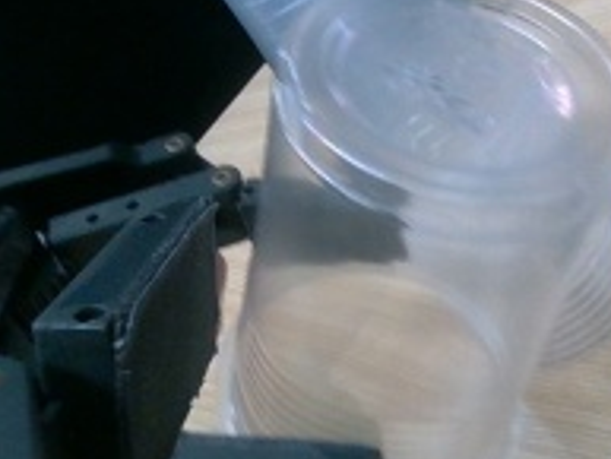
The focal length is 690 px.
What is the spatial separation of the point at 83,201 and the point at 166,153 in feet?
0.083

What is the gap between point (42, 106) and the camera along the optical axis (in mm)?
1014

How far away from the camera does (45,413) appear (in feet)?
0.240

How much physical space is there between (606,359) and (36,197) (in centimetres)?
18.6

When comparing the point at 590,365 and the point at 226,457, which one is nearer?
the point at 226,457

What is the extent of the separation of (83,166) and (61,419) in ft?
0.399

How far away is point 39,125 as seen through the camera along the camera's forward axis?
1.014 m

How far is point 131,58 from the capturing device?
3.551 ft

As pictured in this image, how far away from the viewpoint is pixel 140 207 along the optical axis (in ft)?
0.584

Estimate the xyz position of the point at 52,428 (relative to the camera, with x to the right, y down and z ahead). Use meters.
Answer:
(-0.026, 0.020, 0.073)

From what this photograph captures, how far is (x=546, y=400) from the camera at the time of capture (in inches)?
9.19

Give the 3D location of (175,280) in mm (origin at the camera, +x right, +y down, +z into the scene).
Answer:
(-17, 6, 91)

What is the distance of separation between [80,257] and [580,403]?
16.3cm

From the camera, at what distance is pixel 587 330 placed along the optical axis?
228 millimetres

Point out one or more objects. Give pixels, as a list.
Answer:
- cup (435, 264)

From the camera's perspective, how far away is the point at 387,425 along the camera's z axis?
0.128 metres
